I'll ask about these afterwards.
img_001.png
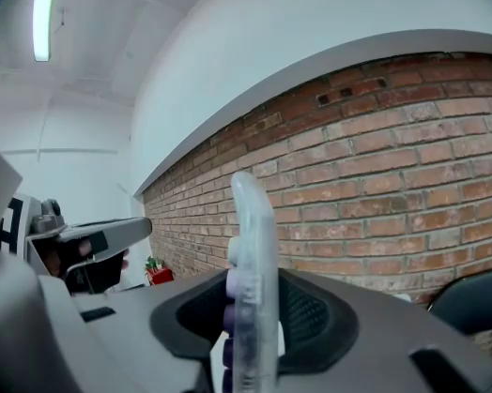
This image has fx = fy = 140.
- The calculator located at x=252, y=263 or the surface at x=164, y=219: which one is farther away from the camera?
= surface at x=164, y=219
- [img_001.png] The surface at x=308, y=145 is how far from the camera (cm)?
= 40.3
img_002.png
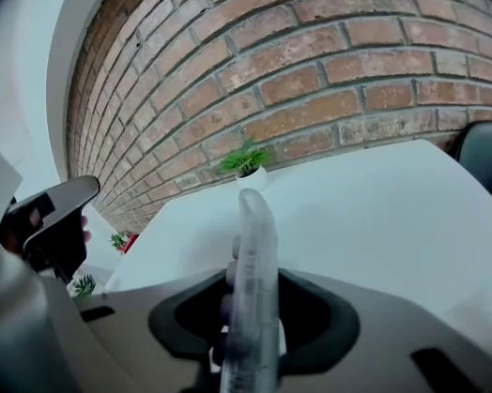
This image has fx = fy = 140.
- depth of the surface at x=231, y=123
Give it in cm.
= 28.2
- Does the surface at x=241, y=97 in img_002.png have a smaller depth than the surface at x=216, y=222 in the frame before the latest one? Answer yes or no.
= Yes
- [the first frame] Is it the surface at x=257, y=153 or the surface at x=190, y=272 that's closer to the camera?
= surface at x=257, y=153
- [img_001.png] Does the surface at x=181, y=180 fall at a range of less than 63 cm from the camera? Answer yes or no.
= No
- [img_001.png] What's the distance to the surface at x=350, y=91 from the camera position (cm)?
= 30.1
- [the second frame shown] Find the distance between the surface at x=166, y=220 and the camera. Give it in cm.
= 38.8
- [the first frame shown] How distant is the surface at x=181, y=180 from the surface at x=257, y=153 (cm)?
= 64.3
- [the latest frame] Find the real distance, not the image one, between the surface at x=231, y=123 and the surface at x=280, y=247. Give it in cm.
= 25.6
